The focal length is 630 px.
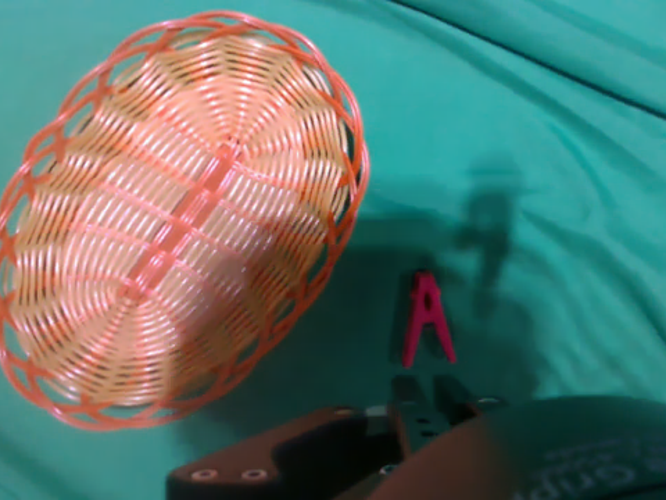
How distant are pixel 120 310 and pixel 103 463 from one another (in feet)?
0.311

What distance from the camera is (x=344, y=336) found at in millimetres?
356

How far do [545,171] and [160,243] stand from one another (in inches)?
8.39

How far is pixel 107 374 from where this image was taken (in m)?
0.326

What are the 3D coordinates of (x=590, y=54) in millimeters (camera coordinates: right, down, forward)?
(136, -103, 337)

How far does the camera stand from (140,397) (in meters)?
0.323

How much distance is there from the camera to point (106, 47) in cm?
31.8

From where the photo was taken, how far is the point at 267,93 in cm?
31.6

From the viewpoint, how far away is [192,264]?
1.088ft

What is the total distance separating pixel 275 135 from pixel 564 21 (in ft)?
0.532

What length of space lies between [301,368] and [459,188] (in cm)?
13.5

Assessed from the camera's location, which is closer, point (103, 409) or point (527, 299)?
point (103, 409)

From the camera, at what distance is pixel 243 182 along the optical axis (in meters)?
0.327

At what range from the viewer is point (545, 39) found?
1.090 ft

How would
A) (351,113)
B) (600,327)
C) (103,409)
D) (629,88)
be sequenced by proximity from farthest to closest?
(600,327), (629,88), (103,409), (351,113)

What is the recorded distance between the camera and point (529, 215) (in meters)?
0.353

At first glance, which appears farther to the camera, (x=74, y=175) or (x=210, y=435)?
(x=210, y=435)

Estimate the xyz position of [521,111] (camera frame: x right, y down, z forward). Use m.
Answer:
(0.101, -0.075, 0.342)

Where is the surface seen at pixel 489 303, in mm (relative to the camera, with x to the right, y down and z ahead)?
(89, 31, 361)

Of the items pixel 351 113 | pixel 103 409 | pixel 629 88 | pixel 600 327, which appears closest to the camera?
pixel 351 113

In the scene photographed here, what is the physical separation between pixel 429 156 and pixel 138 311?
177mm

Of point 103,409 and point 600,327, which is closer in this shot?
point 103,409

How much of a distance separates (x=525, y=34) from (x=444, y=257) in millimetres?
125
